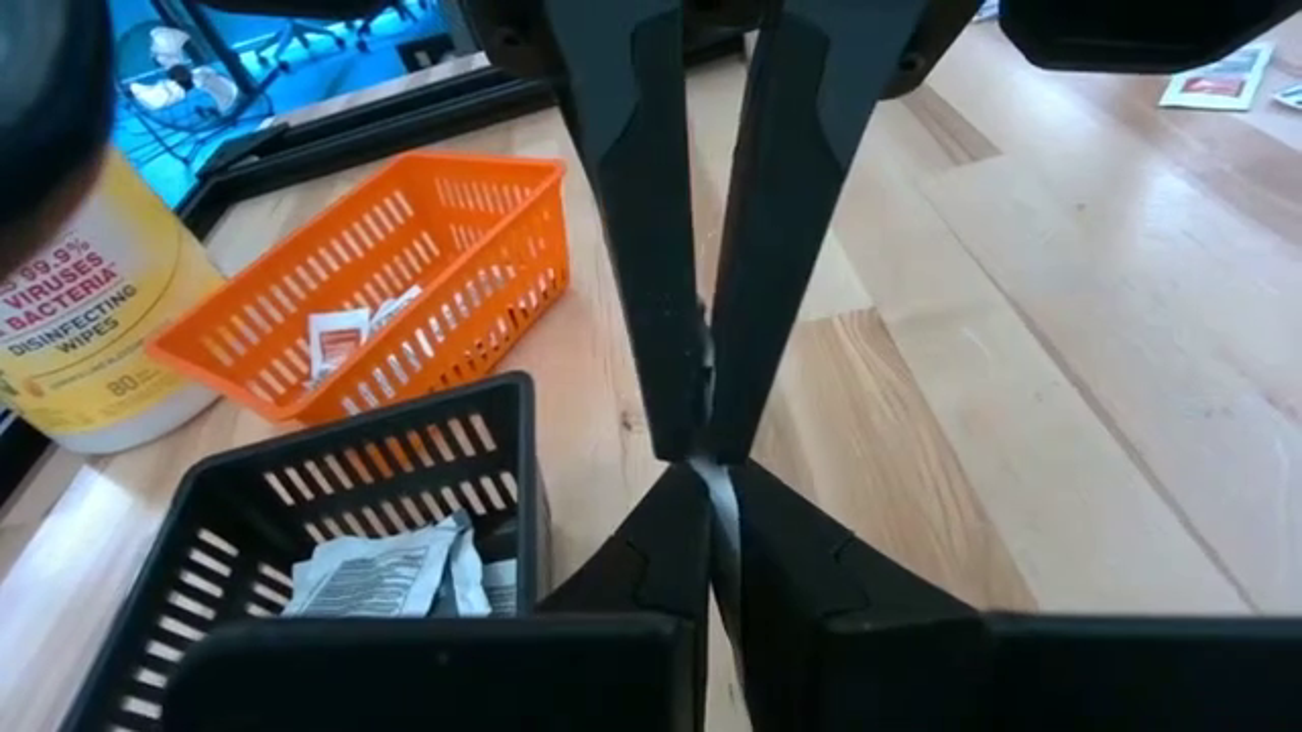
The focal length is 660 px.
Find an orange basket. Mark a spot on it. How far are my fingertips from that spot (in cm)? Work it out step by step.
Where the fingertips would meet: at (716, 487), depth ≈ 11.0 cm
Orange basket: at (389, 267), depth ≈ 34.0 cm
Forward = object depth - fingertip depth = 34.0 - 11.0 = 23.0 cm
Right of the fingertips ≈ -14.7 cm
Down from the fingertips ≈ -7.3 cm
Total distance = sqrt(forward^2 + right^2 + down^2) = sqrt(23.0^2 + (-14.7)^2 + (-7.3)^2) = 28.3 cm
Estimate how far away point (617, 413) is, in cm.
25.4
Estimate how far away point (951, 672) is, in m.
0.038
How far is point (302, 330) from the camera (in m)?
0.309
